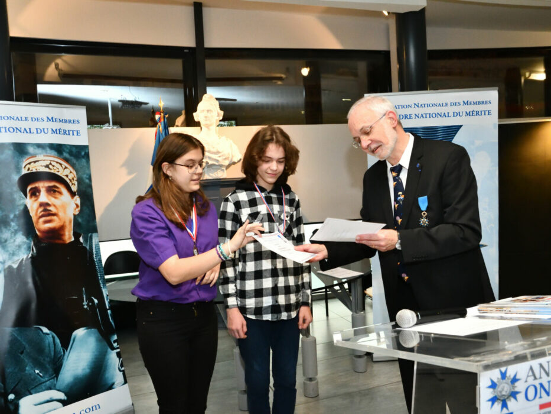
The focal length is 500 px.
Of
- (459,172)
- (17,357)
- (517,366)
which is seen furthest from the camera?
(17,357)

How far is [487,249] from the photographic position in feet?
13.6

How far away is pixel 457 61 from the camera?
6.44m

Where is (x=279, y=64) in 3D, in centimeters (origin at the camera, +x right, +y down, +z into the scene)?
(5, -174, 609)

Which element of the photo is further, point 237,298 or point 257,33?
point 257,33

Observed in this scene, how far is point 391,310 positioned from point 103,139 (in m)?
4.10

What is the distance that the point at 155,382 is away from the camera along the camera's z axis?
209 cm

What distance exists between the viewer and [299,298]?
2.42 m

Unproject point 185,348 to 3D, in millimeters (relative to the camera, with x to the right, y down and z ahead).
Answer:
(-379, 591, 2093)

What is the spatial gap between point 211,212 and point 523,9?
500cm

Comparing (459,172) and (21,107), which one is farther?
(21,107)

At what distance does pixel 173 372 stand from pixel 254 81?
4.49 m

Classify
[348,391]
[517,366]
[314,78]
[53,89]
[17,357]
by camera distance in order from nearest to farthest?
[517,366], [17,357], [348,391], [53,89], [314,78]

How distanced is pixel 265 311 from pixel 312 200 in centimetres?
394

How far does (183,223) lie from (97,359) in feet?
4.41

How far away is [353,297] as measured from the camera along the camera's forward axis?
3.96m

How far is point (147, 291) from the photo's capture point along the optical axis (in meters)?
2.08

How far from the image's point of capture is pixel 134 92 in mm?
5554

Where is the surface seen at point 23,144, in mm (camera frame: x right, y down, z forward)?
(-1431, -357, 2836)

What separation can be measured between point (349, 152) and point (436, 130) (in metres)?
2.15

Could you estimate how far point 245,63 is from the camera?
234 inches

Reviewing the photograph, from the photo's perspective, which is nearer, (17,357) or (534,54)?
(17,357)

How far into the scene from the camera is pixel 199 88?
5637 mm
